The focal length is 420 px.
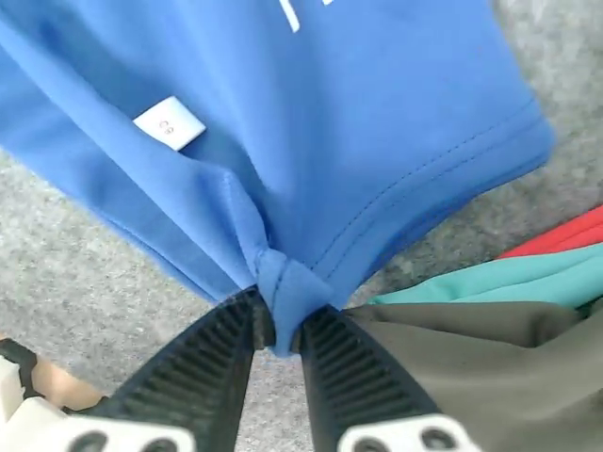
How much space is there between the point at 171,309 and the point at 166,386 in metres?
0.105

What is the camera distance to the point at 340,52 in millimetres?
135

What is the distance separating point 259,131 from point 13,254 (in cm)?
12.0

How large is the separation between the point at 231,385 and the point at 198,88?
3.75 inches

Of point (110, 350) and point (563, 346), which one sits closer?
point (563, 346)

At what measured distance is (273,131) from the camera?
137 mm

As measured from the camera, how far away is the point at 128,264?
17.7 cm

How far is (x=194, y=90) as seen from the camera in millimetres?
141

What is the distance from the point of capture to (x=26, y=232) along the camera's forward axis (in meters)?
0.171

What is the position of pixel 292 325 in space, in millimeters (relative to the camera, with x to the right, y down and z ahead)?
(-5, 28, 120)

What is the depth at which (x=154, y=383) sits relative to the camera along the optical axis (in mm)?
87

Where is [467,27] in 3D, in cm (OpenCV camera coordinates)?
(4.8, -6.1, 13.1)

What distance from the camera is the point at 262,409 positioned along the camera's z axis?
21.1 centimetres

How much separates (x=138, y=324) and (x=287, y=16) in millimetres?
141

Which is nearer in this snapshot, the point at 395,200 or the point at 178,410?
the point at 178,410

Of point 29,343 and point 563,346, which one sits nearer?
point 563,346

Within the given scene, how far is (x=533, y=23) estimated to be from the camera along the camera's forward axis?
138mm
